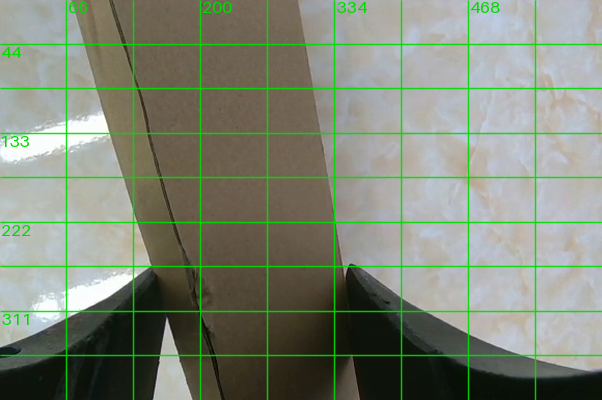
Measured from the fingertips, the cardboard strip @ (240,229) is 40mm away.
